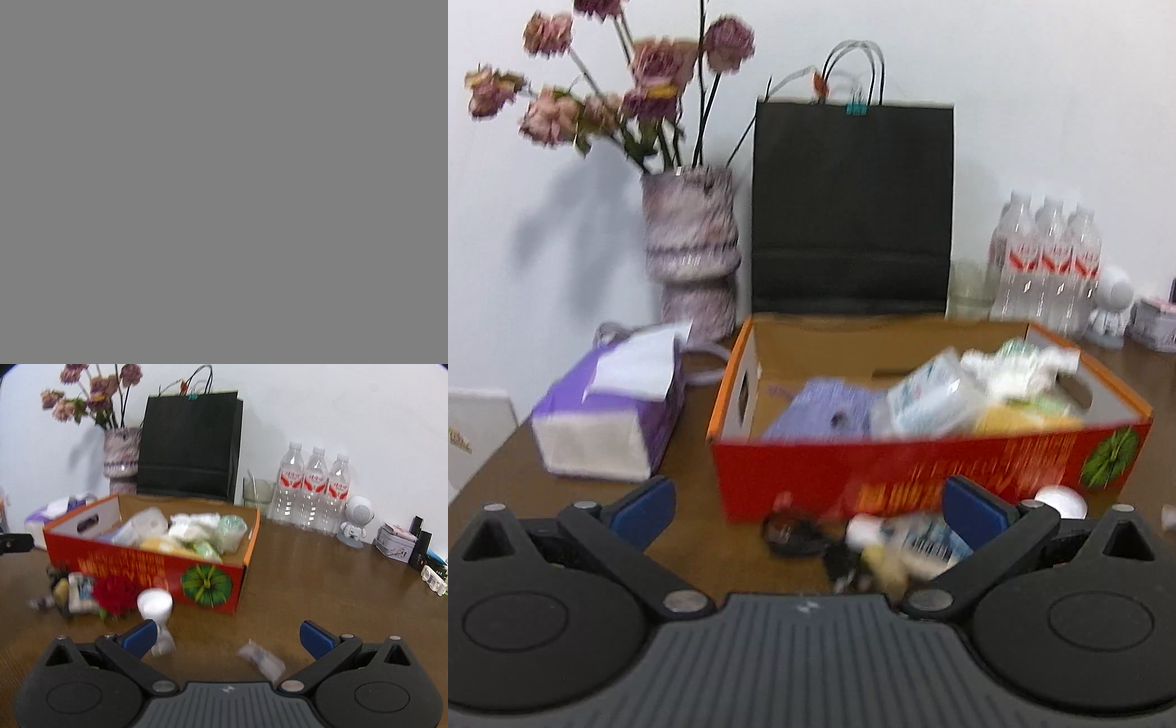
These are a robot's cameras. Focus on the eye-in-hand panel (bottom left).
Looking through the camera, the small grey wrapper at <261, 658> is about 19.4 centimetres away.
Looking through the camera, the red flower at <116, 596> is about 22.5 centimetres away.
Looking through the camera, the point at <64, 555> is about 27.4 centimetres away.
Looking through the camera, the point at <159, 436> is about 50.2 centimetres away.
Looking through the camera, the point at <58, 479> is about 78.0 centimetres away.
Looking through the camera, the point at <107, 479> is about 71.6 centimetres away.
